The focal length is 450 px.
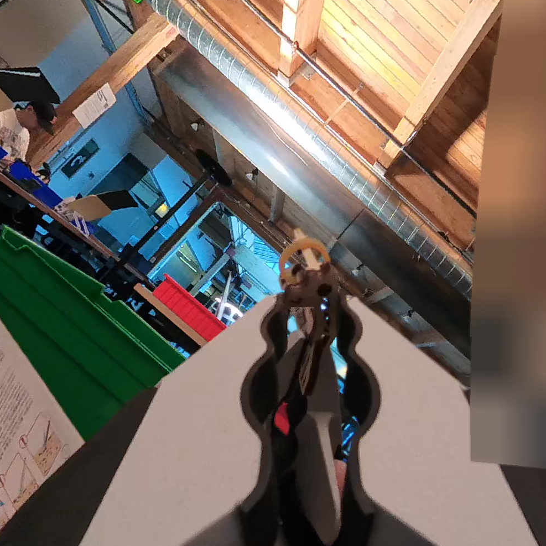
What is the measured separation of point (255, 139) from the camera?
4.811 m

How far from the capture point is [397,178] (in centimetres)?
437.0

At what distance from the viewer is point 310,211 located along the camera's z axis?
4.740 metres

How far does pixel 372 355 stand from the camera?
0.330ft

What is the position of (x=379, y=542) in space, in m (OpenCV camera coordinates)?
(0.017, 0.042, 0.062)

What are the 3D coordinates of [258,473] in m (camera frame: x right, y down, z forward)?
(-0.002, 0.034, 0.071)

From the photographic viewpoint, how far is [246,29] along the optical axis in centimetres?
449.9

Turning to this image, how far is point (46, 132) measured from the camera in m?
4.359

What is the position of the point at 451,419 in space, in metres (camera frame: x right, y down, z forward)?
(0.035, 0.028, 0.080)

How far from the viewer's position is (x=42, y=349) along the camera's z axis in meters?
0.434

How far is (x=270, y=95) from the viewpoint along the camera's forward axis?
4178 mm

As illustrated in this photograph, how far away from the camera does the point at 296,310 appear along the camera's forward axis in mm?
150

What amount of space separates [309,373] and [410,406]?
77 mm
